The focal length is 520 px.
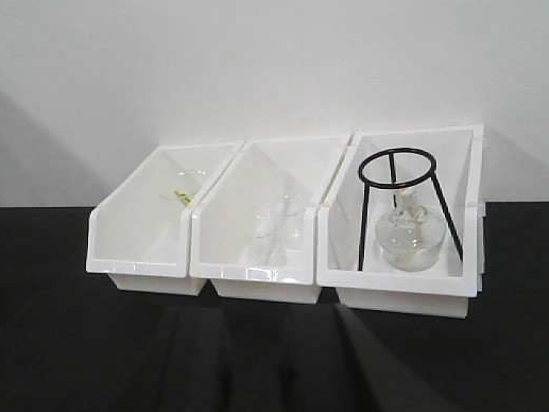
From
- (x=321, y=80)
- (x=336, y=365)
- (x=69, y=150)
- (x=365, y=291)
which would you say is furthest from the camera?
(x=69, y=150)

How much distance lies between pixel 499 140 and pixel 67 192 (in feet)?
2.462

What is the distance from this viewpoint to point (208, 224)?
2.150 ft

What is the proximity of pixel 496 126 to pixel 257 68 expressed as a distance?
0.312m

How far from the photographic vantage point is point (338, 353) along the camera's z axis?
0.093 metres

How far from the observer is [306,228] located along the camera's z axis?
0.582 meters

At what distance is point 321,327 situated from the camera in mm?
100

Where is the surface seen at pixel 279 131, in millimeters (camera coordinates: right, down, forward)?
(8, -109, 761)

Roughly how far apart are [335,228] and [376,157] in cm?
10.5

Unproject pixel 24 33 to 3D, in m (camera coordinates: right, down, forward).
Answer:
(-0.387, -0.268, 0.804)

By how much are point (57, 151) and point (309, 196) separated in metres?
0.475

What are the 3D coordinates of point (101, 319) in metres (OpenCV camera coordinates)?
(-0.232, 0.152, 0.699)

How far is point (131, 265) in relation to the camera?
2.199 feet

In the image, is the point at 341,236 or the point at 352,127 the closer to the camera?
the point at 341,236

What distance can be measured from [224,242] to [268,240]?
0.081 m

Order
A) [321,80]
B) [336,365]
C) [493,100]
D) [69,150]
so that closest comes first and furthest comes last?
[336,365]
[493,100]
[321,80]
[69,150]

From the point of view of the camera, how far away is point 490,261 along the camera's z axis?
62.4cm

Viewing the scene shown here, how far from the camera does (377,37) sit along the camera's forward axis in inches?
25.17

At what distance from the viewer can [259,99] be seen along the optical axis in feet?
2.427

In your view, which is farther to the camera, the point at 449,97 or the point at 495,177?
the point at 495,177

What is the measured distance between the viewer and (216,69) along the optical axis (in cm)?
73.4

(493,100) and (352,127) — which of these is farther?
(352,127)

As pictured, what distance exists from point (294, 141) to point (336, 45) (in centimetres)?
15.2
